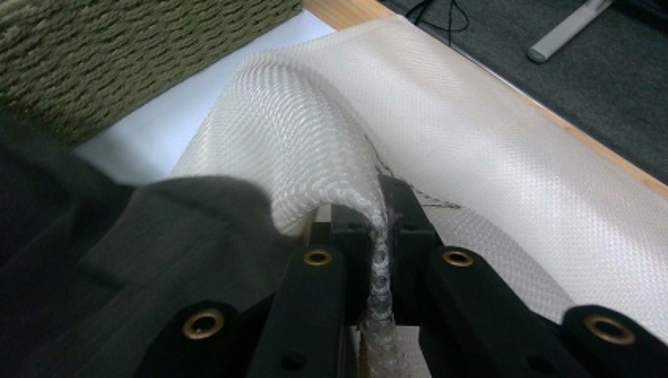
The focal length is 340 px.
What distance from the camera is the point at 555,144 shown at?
1.008 ft

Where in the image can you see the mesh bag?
[504,158]

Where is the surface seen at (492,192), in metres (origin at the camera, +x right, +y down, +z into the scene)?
(0.134, 0.004, 0.288)

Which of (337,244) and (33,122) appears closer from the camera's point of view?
(337,244)

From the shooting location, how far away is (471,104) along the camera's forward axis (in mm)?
329

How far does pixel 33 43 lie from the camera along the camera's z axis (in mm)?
233

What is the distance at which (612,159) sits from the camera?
0.317 meters

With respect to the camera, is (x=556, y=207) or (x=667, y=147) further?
(x=667, y=147)

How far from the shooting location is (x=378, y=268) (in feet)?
0.275

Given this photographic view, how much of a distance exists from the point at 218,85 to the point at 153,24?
0.076m

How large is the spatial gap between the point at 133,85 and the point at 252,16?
132 millimetres

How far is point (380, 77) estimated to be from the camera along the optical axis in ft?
1.132

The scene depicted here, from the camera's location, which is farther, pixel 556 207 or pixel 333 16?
pixel 333 16

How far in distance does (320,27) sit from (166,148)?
0.688ft

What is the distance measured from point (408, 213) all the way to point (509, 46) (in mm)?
1405

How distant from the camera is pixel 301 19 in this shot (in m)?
0.382

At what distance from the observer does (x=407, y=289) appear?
8.1 centimetres

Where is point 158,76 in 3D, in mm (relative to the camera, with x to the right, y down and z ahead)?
(-162, -104, 315)
